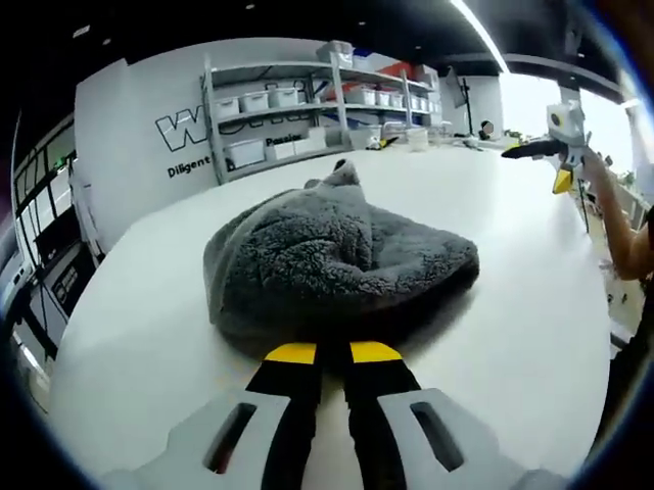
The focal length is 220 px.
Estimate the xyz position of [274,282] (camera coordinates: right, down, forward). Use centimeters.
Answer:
(-2.5, 1.7, 9.4)

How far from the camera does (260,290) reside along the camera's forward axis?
9.8 cm

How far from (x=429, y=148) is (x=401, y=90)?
11.925 ft

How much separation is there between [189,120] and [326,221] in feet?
9.043

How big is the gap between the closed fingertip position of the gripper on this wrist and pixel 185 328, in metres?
0.134

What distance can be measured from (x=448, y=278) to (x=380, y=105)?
3.416 m

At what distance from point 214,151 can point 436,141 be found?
2.295 metres

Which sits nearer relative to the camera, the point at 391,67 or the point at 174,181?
the point at 174,181

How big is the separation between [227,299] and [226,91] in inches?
114.11

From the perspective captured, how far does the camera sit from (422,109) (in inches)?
134.92

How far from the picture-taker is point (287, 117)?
2.558m

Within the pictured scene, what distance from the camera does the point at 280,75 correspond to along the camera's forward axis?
6.875 ft

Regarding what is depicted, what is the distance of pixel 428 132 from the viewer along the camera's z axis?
1.043 metres

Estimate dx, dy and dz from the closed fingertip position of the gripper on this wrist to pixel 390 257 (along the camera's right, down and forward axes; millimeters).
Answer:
(42, -42, 14)

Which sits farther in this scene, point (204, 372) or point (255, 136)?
point (255, 136)

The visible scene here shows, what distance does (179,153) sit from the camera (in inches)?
74.05

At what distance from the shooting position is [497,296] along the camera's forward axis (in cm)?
13.7

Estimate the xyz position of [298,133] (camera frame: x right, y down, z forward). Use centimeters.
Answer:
(-45.1, -156.4, 274.6)

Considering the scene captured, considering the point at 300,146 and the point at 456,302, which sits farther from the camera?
the point at 300,146

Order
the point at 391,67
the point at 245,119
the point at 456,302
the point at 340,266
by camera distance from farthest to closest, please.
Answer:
the point at 391,67 → the point at 245,119 → the point at 456,302 → the point at 340,266

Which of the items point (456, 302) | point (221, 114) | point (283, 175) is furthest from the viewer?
point (221, 114)

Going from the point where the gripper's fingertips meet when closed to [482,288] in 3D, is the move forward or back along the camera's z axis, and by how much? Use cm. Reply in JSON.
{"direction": "forward", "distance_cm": 2.5}

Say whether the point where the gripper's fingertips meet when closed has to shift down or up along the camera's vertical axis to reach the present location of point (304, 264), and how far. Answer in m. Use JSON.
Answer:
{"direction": "up", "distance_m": 0.041}

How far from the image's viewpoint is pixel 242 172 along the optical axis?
200.8 cm

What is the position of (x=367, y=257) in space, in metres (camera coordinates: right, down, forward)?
(0.021, 0.008, 0.124)

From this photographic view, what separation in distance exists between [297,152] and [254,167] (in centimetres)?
54.3

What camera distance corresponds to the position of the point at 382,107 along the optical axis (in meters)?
2.738
